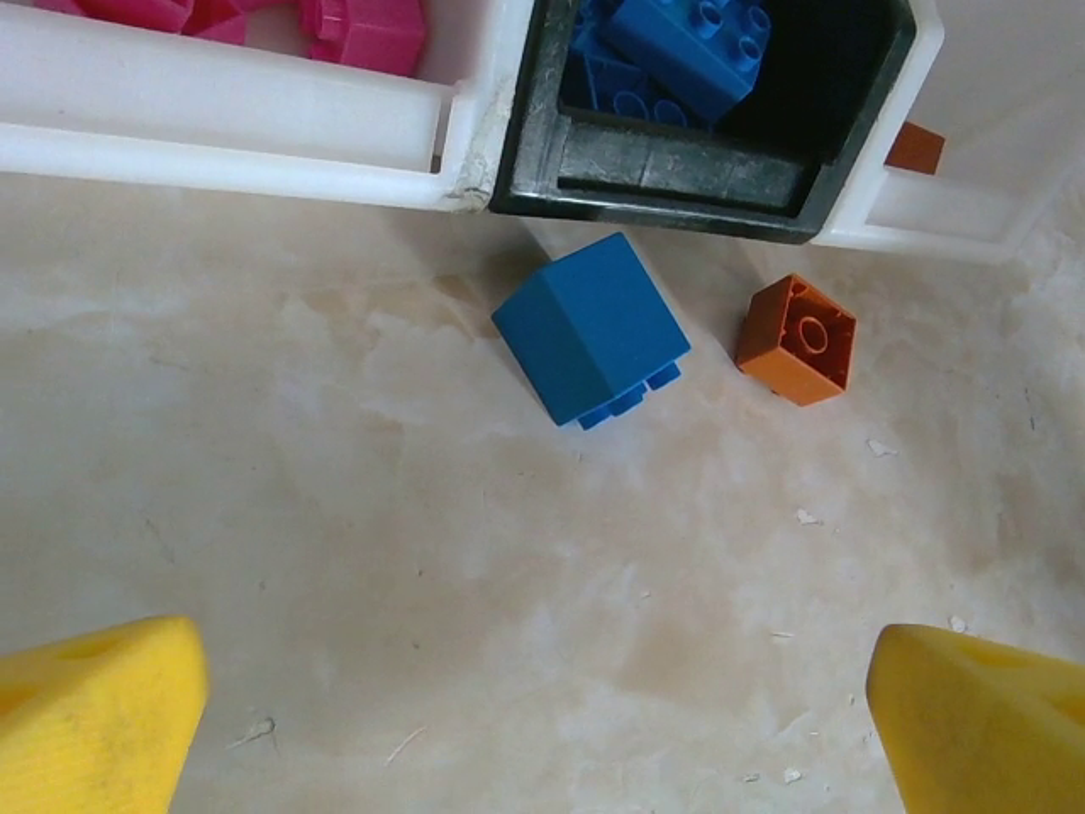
### With an aperture of 1.7 centimetres, is the gripper too narrow for the square blue plastic brick at pixel column 589, row 329? Yes or no?
yes

### Which lateral direction should the orange-brown lego at pixel column 797, row 340 be displaced in so that it is horizontally centred in the frame, the camera remaining stationary?
left

### Find the orange-brown lego at pixel column 797, row 340 in the image. Is the square blue plastic brick at pixel column 589, row 329 to the right or left of it?
left

